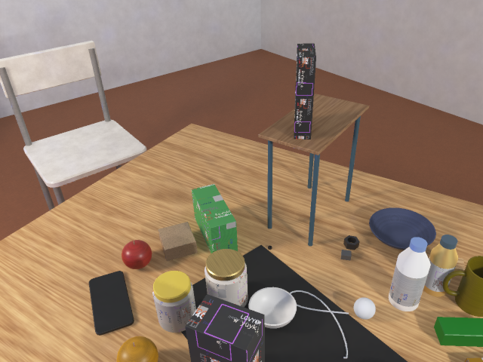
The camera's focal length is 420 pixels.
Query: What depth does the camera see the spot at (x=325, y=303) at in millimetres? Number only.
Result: 890
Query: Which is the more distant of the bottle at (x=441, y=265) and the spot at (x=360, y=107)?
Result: spot at (x=360, y=107)
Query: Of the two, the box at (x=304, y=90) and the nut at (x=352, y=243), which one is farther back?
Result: nut
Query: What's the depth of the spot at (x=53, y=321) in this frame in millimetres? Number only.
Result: 878
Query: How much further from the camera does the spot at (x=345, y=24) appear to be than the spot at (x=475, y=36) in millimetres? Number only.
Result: 798
